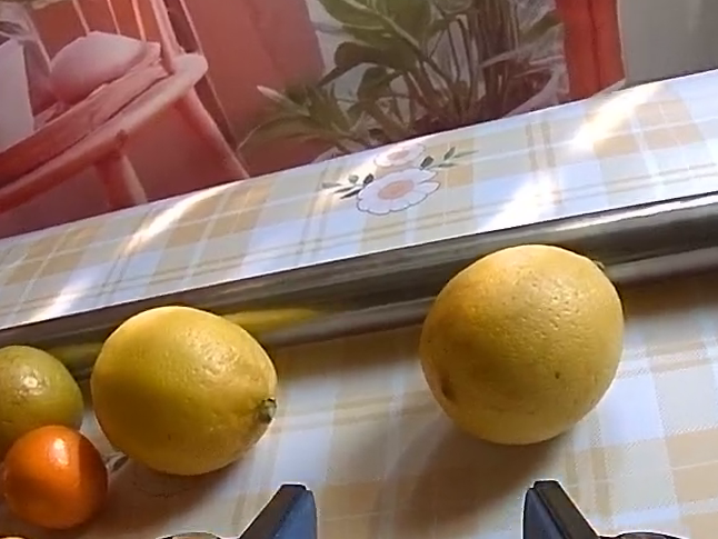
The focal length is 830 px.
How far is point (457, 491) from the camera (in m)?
0.238
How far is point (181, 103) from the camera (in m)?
0.723
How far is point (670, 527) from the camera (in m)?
0.209
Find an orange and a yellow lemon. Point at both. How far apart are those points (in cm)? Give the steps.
Orange: pixel (53, 475), depth ≈ 24.8 cm
Yellow lemon: pixel (522, 339), depth ≈ 21.4 cm
Gap in the image plane ≈ 15.2 cm
Depth gap = 24.8 − 21.4 = 3.4 cm
Distance = √(gap in the image plane² + depth gap²) = √(15.2² + 3.4²) = 15.6 cm
